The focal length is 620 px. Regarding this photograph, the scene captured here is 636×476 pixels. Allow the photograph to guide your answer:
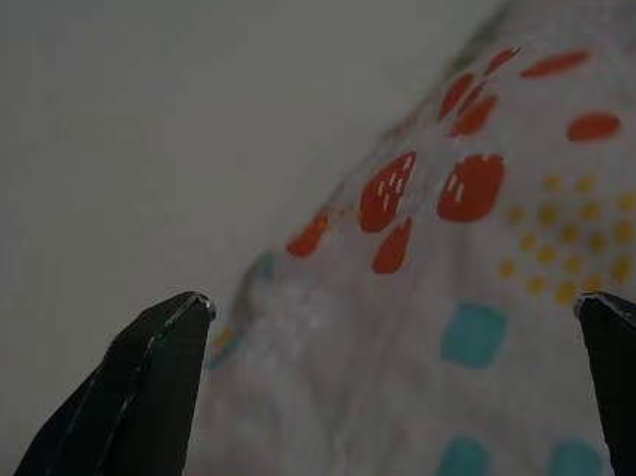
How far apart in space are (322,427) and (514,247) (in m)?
0.100

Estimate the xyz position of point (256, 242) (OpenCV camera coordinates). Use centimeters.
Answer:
(-4.2, 0.3, 42.3)

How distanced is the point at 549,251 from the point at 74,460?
19.7 cm

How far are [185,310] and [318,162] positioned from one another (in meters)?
0.372

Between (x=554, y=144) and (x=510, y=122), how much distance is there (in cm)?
2.6

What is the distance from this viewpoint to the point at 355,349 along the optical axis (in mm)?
244

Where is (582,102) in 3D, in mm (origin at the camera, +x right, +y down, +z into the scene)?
(113, -58, 257)

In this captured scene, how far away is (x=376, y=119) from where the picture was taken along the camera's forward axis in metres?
0.501

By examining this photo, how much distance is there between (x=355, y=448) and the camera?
8.63 inches

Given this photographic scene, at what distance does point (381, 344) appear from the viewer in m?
0.239

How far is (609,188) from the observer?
228 mm

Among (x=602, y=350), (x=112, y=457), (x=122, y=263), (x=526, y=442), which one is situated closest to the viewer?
(x=112, y=457)

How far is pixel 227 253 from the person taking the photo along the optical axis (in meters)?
0.415

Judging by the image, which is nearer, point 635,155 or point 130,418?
point 130,418

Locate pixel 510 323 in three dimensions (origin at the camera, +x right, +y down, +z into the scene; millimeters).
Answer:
(71, 31, 221)

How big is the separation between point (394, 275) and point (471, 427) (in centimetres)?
7.0

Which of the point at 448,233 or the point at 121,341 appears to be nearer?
the point at 121,341

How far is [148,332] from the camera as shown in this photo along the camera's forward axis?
0.293 ft

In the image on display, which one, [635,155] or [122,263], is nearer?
[635,155]

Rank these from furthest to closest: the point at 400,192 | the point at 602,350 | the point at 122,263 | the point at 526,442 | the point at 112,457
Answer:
the point at 122,263, the point at 400,192, the point at 526,442, the point at 602,350, the point at 112,457

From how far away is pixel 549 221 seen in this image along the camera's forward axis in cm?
23.3

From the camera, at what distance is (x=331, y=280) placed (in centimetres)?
27.6

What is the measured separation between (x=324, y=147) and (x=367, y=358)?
0.263 metres
